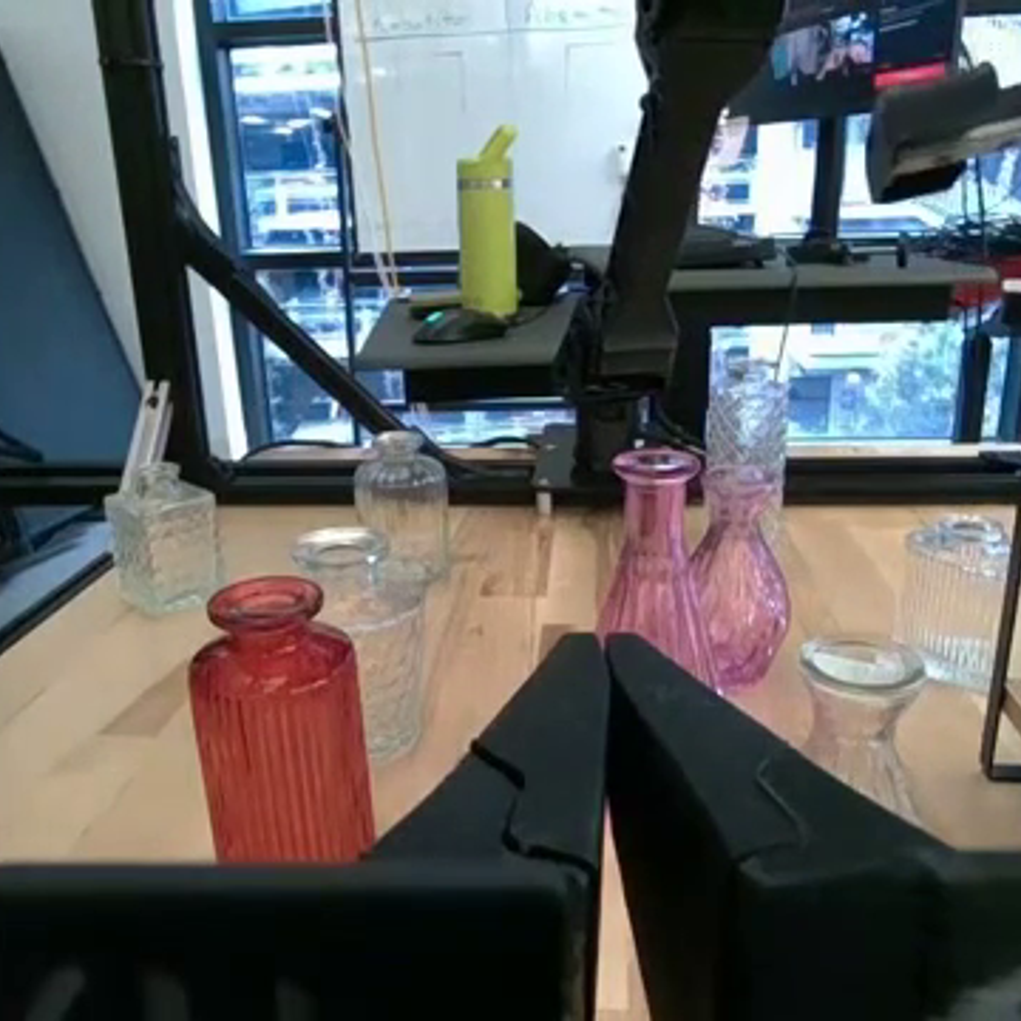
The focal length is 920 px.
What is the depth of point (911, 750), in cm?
42.2
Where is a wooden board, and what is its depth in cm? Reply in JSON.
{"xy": [43, 770], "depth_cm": 42.8}
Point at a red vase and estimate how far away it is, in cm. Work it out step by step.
Pixel: (270, 679)
Endpoints: (198, 732), (358, 712)
Size in pixels = √((358 - 198)² + (732 - 712)²) = 161 px
Physical size ≈ 4.8 cm
Depth = focal length × physical size / size in pixels = 920 × 4.8 / 161 = 27.4 cm
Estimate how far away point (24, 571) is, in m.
0.686
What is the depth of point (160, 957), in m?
0.036
